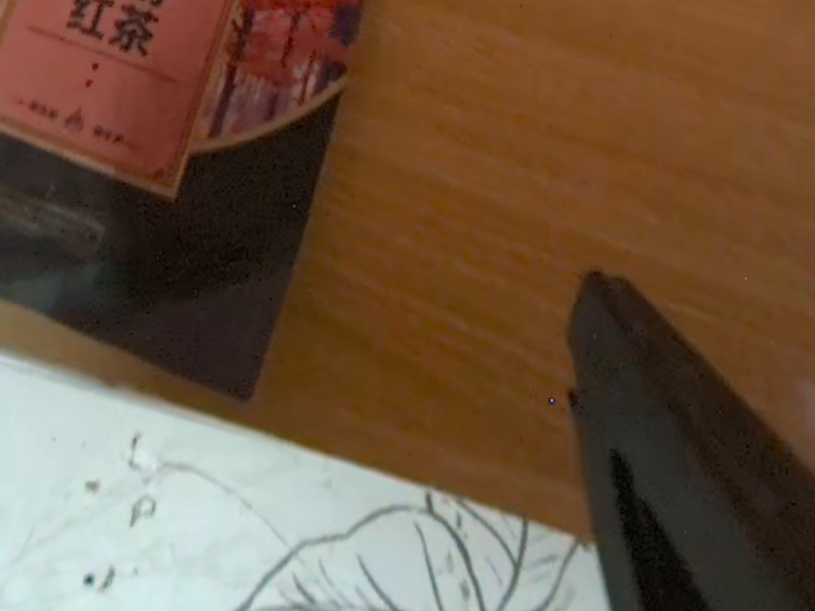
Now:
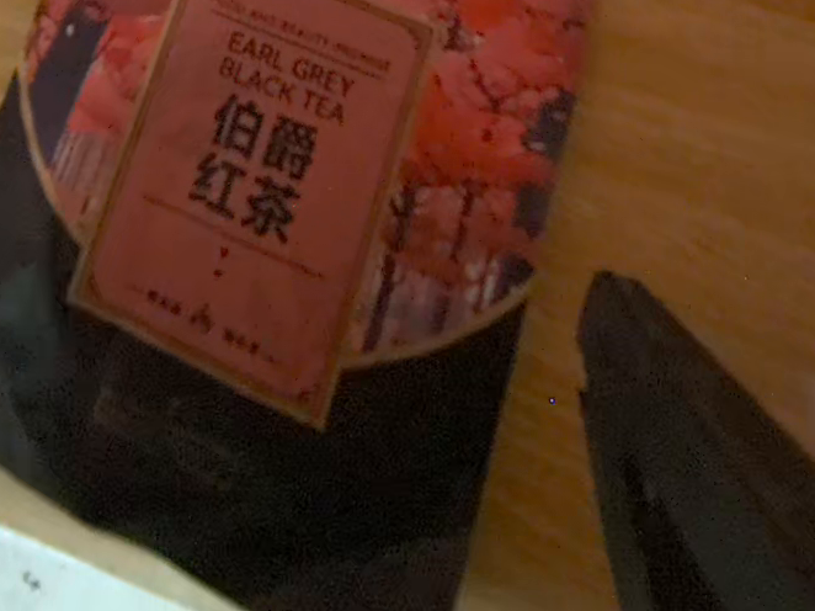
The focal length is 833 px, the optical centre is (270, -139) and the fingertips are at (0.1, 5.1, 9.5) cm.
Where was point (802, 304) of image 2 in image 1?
[557, 93]
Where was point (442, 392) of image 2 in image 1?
[270, 167]
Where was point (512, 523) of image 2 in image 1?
[323, 272]
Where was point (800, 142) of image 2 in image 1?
out of view
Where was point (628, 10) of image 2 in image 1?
out of view
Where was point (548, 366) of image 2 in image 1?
[358, 150]
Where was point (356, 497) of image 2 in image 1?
[198, 250]
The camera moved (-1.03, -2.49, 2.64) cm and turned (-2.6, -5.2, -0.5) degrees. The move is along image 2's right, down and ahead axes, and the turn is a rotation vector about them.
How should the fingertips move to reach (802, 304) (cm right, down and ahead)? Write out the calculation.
In image 1: (557, 93)
Lens distortion: small
Without the rotation = (557, 93) rotated by (2.6, 5.2, 0.5) degrees = (639, 63)
Shift in y = 63 - 304 = -241 px
Pixels from centre = 63 - (-139) = 202 px
Depth = (focal length * move down - pixels from centre * move ahead) / shift = (833 * (-2.49) - 202 * 2.64) / (-241) = (-2074.17 - 533.28) / (-241) = -2607.45 / (-241) = 10.8 cm
Right of the camera: about 6.9 cm
Down from the camera: about 5.4 cm
Offset = (right, down, depth) - fingertips = (6.9, 5.4, 10.8) - (0.1, 5.1, 9.5) = (6.8, 0.3, 1.3) cm
Would closing now pinch that exact spot? no
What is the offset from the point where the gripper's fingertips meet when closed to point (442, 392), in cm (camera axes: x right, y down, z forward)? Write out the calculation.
In image 1: (270, 167)
Lens distortion: small
Without the rotation = (270, 167) rotated by (2.6, 5.2, 0.5) degrees = (343, 126)
Shift in y = 126 - 392 = -266 px
Pixels from centre = 126 - (-139) = 265 px
Depth = (focal length * move down - pixels from centre * move ahead) / shift = (833 * (-2.49) - 265 * 2.64) / (-266) = (-2074.17 - 699.6) / (-266) = -2773.77 / (-266) = 10.4 cm
Right of the camera: about 2.2 cm
Down from the camera: about 6.2 cm
Offset = (right, down, depth) - fingertips = (2.2, 6.2, 10.4) - (0.1, 5.1, 9.5) = (2.1, 1.1, 0.9) cm
Would closing now pinch that exact spot? maybe
